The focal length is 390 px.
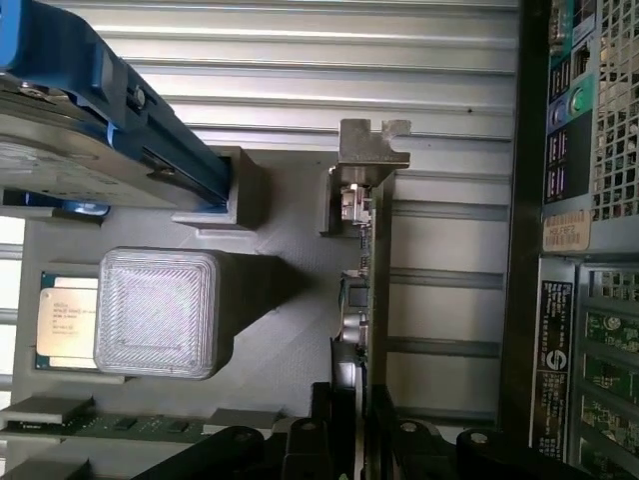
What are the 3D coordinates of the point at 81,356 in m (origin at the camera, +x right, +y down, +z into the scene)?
(-0.130, 0.061, 0.214)

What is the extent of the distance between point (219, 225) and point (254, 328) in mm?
63

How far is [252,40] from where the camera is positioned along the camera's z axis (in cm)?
23.6

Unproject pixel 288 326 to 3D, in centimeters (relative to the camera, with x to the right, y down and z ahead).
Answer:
(-1.7, 4.6, 22.2)

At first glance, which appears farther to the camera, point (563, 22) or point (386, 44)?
point (386, 44)

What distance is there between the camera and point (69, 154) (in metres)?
0.117

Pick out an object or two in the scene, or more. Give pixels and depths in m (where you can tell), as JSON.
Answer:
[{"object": "grey block", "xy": [160, 313], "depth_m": 0.083}, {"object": "case wall", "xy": [523, 250], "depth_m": 0.204}, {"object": "grey holder tray", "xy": [290, 299], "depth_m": 0.223}, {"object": "gpu", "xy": [365, 299]}, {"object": "square processor chip", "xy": [65, 320], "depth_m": 0.214}]

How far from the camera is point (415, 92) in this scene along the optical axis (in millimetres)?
228

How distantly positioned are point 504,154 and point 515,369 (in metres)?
0.118

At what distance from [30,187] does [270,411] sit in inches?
6.43

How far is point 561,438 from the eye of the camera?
195 millimetres

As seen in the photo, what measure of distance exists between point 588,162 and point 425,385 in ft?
0.449

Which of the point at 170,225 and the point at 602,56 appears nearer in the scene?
the point at 602,56

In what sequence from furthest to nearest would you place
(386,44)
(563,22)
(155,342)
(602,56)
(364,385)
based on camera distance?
(386,44) → (563,22) → (602,56) → (364,385) → (155,342)

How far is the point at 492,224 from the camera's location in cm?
22.1

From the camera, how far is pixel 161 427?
0.212 metres

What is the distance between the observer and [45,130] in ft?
0.316

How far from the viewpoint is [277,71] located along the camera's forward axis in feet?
0.769
